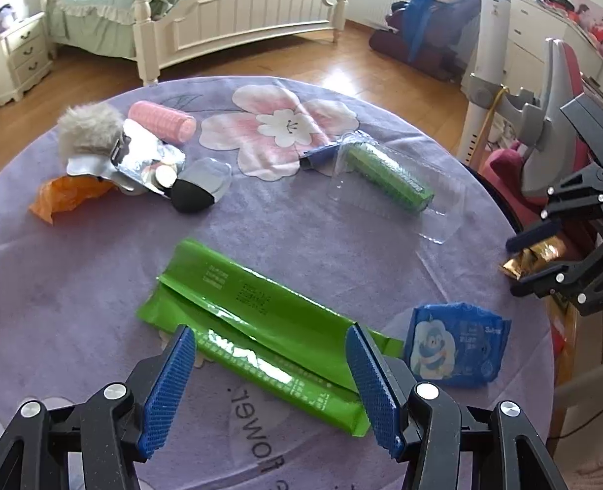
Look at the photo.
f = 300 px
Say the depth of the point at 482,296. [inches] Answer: 8.0 in
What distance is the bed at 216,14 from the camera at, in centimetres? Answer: 125.6 cm
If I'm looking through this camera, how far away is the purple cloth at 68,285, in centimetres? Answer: 15.5 cm
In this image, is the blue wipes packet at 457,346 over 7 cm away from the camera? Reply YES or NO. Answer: YES
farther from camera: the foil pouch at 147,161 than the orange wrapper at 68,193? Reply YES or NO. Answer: YES
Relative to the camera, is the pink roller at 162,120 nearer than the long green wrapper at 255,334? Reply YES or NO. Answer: NO
